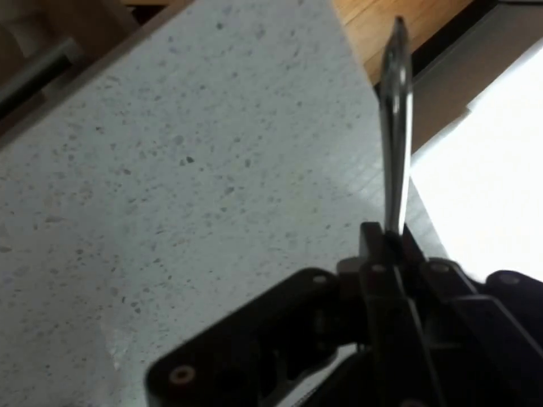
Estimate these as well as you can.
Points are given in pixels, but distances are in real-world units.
The Euclidean distance from pixel (106, 250) to pixel (475, 135) measures 1120 mm.
As far as I can tell, pixel (475, 135) is 1110 mm from the camera.
Along the camera's viewing axis, pixel (484, 33) is 1419 mm out.
The picture puts pixel (220, 141) at a depth of 226 mm.
In camera coordinates, pixel (401, 262) has a depth of 137 mm.
The range from the camera to pixel (106, 250) is 225 mm.
Of pixel (117, 324) and pixel (358, 206), nearest the camera position is pixel (117, 324).
